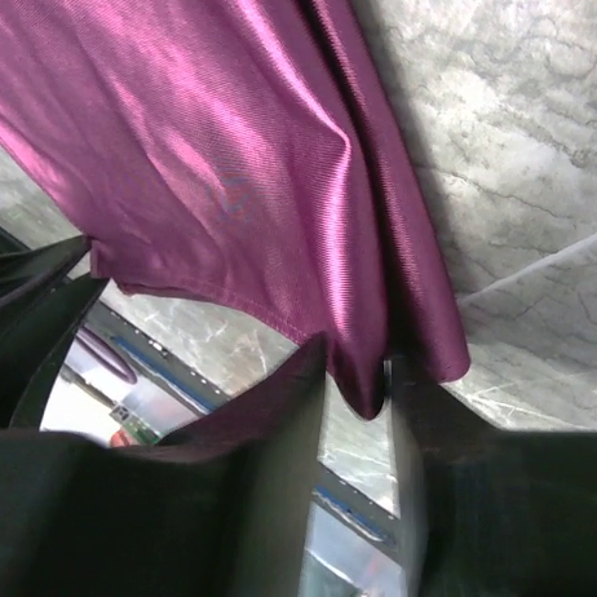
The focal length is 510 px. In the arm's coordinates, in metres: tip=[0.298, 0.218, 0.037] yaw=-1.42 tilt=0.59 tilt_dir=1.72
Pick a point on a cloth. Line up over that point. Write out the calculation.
Cloth: pixel (202, 119)
Where the gripper would land: (356, 347)
Gap right in the image ≈ -0.064 m
Gap up in the image ≈ 0.046 m
Image right, in the arm's axes = (cos(yaw), sin(yaw)) = (cos(-1.42), sin(-1.42)) = (0.150, -0.989)
Image up, in the arm's axes = (-sin(yaw), cos(yaw)) = (0.989, 0.150)
Move = gap right × image right + gap up × image up = -0.064 × (0.150, -0.989) + 0.046 × (0.989, 0.150) = (0.036, 0.070) m
Target = tip + move = (0.298, 0.218) + (0.036, 0.070) = (0.334, 0.288) m
Length of the move = √(0.036² + 0.070²) = 0.079 m
Lined up before the move (within 0.02 m)? 0.079 ≥ 0.02, so no
